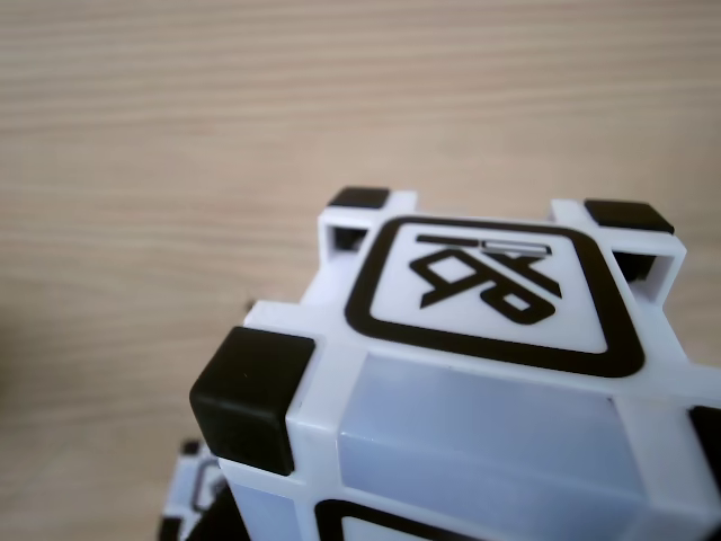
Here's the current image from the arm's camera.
From this vantage point, how far off is the surface at (407, 182)?
A) 135 mm
B) 94 mm
A) 135 mm
How far back from the lens is the surface at (79, 160)?
A) 15 mm
B) 61 mm
C) 30 mm
D) 124 mm
D) 124 mm
What is the Euclidean distance between the surface at (79, 160) and the surface at (407, 182)?
A) 40 mm
B) 97 mm
C) 151 mm
D) 63 mm
C) 151 mm
